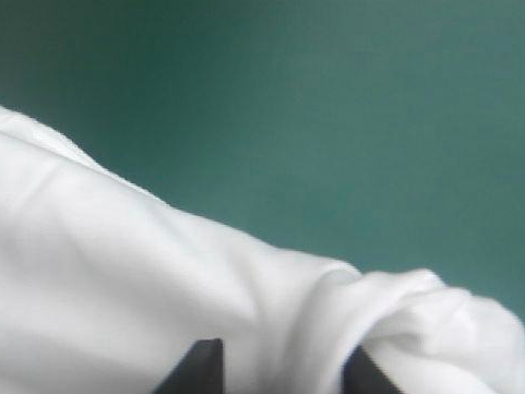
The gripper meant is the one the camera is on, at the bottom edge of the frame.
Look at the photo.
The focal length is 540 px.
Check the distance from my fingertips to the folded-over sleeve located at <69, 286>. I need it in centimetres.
6.4cm.

